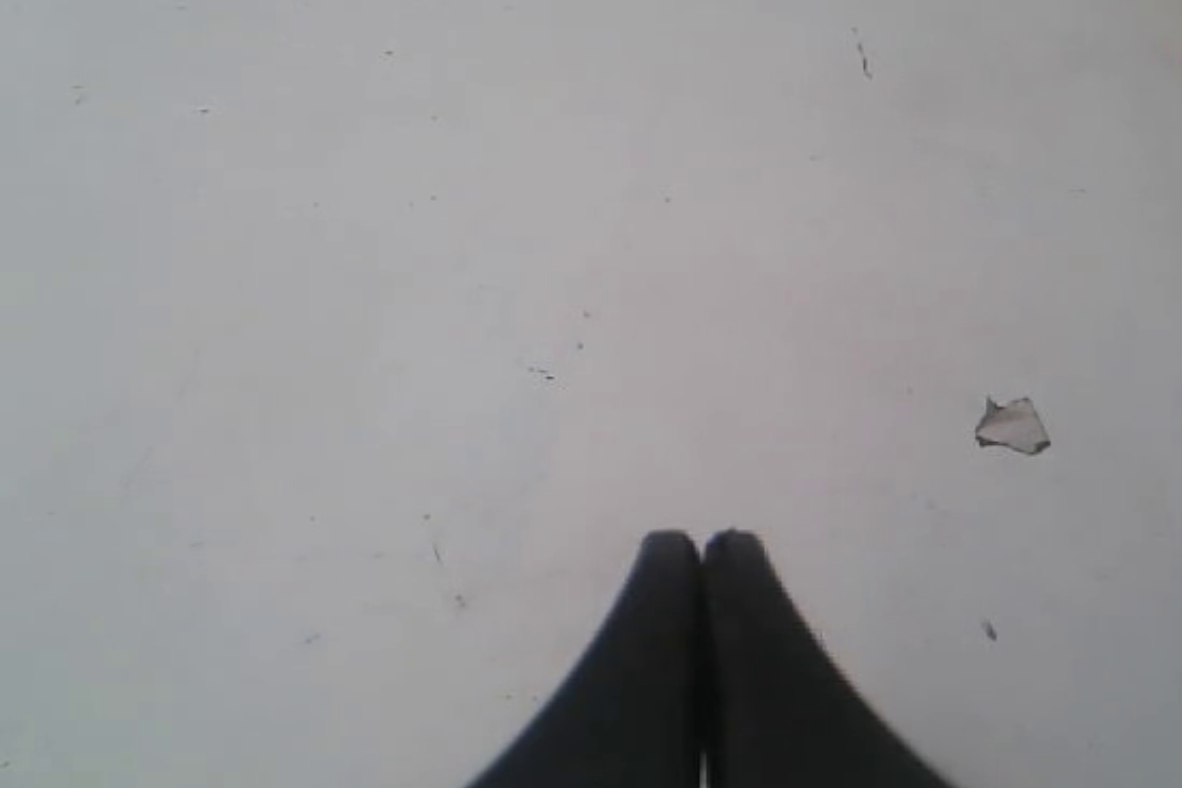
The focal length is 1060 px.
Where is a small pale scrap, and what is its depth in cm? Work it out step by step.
Location: (1012, 427)
Opposite edges: (978, 427), (1043, 427)
Span in pixels = 1043 - 978 = 65 px
Actual span ~ 1.9 cm
Distance = focal length * actual span / span in pixels = 1060 * 1.9 / 65 = 31.0 cm
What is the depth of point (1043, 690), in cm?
25.1
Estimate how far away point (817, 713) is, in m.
0.08
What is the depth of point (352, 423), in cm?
31.2
